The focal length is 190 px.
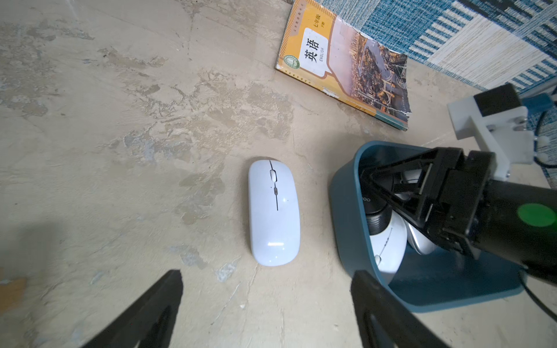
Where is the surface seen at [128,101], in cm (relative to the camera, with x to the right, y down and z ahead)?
(-15.8, -7.1, 22.0)

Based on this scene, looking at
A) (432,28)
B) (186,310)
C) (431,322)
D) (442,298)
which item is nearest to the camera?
(186,310)

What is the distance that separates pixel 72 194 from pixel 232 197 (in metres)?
0.14

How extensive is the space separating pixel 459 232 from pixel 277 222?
14.3 cm

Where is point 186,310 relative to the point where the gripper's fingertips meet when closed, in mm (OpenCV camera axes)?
(-73, 67, 78)

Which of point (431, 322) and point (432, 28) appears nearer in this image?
point (431, 322)

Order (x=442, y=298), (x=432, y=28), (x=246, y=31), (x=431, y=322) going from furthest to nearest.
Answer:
(x=432, y=28), (x=246, y=31), (x=431, y=322), (x=442, y=298)

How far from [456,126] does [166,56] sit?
0.34 metres

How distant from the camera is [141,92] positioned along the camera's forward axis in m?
0.23

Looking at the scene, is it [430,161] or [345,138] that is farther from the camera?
[345,138]

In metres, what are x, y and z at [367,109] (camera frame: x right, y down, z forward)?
(0.166, -0.093, 0.327)

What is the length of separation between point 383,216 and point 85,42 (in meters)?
0.40

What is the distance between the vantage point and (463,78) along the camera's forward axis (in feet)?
1.76

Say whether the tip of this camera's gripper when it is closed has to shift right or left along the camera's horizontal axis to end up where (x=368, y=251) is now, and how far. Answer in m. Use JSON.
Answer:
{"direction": "right", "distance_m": 0.089}

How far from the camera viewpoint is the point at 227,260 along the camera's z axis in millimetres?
197

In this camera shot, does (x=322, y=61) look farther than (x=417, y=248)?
Yes

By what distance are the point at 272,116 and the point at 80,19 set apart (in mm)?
258

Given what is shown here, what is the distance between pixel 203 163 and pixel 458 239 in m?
0.24

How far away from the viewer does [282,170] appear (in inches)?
9.01

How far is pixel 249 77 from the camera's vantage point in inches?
11.29

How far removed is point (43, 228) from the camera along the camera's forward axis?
6.38 inches

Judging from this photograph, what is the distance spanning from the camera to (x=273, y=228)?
0.20 meters

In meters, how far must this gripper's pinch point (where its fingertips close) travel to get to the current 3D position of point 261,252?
0.10

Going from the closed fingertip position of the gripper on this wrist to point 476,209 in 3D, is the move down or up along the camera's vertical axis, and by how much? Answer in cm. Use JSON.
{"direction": "up", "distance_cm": 2.1}

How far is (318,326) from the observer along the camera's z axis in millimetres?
202

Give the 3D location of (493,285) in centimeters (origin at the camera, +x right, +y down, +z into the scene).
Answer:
(26.4, 12.9, 23.0)

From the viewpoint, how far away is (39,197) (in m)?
0.17
